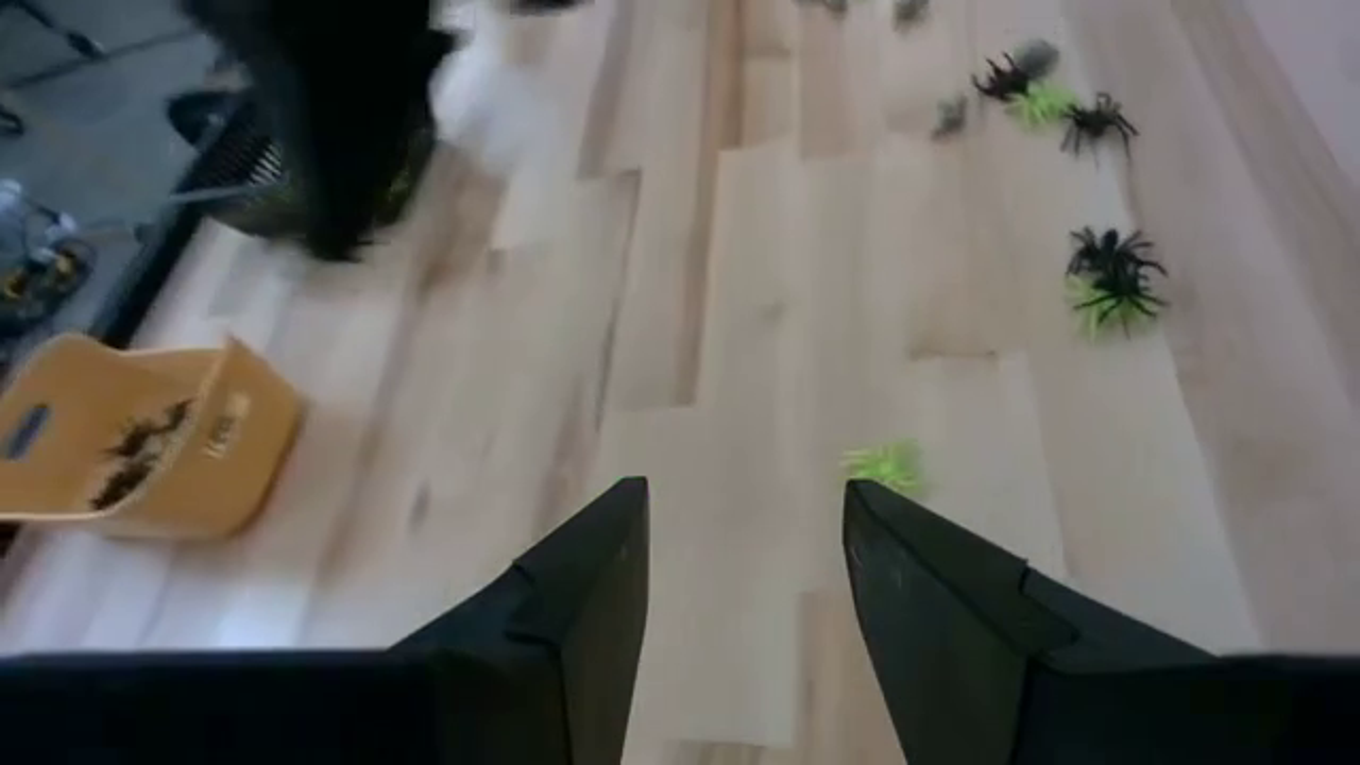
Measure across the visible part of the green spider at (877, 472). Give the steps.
Real size: about 2.8 cm
Opposite edges: (846, 477), (924, 465)
Size in the image = sqrt((924 - 846)^2 + (477 - 465)^2) = 79 px
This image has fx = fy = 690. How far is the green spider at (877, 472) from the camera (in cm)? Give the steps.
Distance from the camera = focal length * real size / size in the image = 690 * 2.8 / 79 = 24.5 cm
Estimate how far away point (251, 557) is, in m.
0.328
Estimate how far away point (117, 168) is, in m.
2.745
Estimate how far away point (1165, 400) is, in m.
0.234
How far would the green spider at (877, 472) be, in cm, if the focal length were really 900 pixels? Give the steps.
Distance from the camera = focal length * real size / size in the image = 900 * 2.8 / 79 = 31.9 cm
